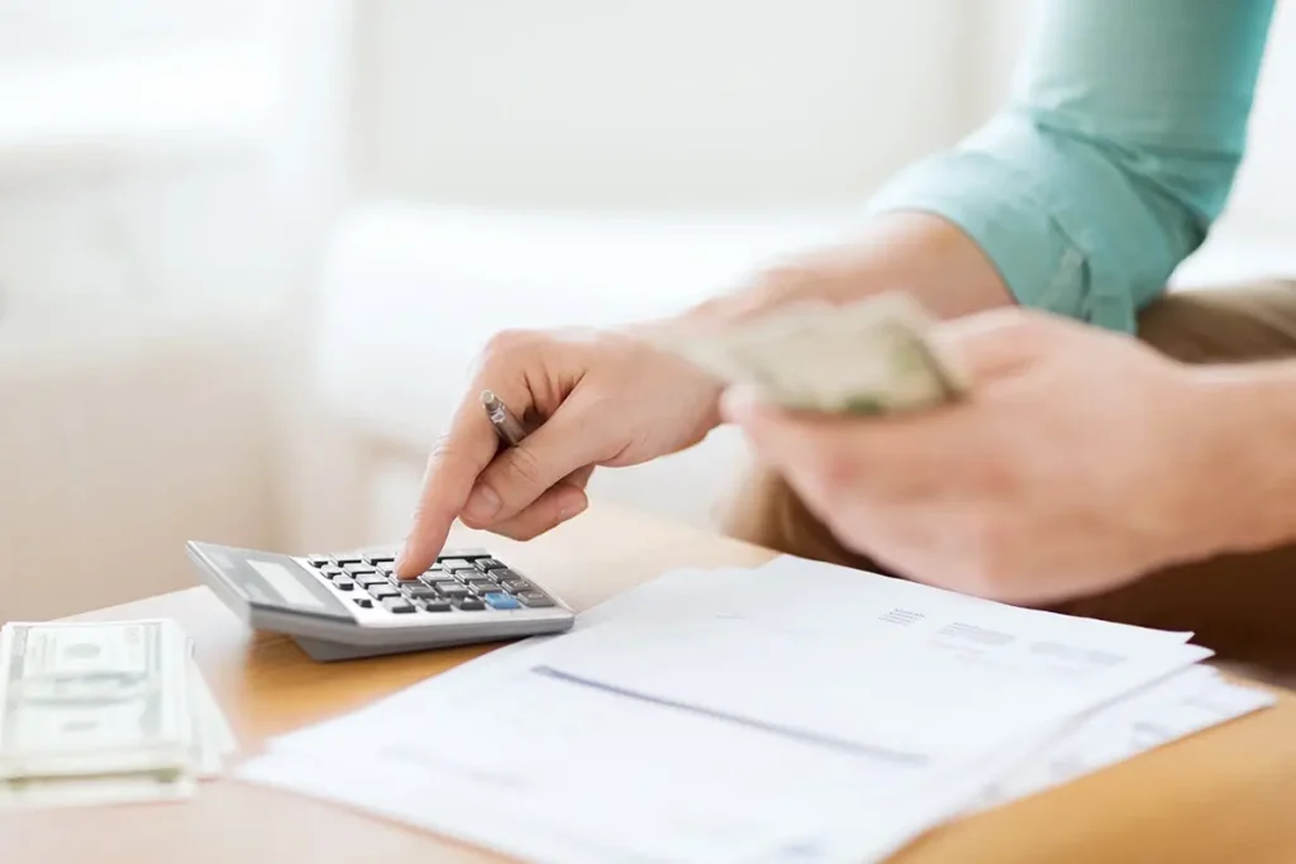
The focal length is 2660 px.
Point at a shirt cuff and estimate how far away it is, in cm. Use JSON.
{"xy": [1009, 233], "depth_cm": 124.1}
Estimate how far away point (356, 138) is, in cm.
180.3
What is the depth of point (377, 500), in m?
1.828
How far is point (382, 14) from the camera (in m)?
1.785
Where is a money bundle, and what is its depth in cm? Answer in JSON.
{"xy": [830, 358], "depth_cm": 72.8}
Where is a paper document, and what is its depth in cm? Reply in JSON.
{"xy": [870, 662], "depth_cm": 94.1}
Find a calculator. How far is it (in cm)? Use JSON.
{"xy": [377, 600], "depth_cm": 97.6}
